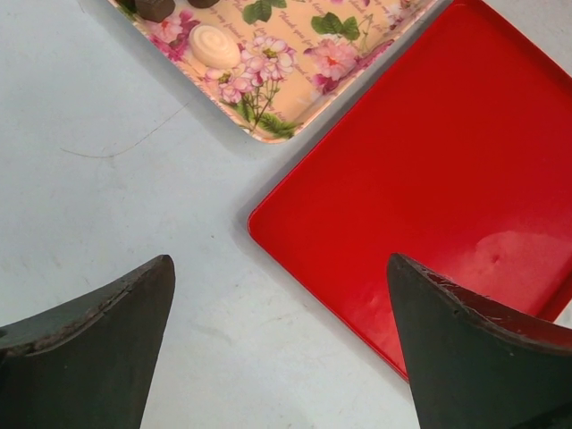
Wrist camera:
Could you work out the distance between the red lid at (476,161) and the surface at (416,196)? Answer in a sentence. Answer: As the crow flies, the red lid at (476,161) to the surface at (416,196) is 2.1 in.
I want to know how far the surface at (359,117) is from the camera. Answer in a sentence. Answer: In this image, the depth of the surface at (359,117) is roughly 11.0 in.
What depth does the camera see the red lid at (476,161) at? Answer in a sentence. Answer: The camera is separated from the red lid at (476,161) by 11.0 in.
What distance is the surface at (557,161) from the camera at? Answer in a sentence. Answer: The surface at (557,161) lies at roughly 11.1 in from the camera.
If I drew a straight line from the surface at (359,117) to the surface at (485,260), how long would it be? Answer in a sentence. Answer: The surface at (359,117) and the surface at (485,260) sit about 5.3 in from each other.
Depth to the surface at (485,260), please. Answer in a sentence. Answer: Seen from the camera, the surface at (485,260) lies at a depth of 10.6 in.
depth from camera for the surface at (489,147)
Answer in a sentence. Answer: The range from the camera to the surface at (489,147) is 11.1 in.
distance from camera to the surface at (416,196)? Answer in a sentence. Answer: The surface at (416,196) sits 10.8 in from the camera.
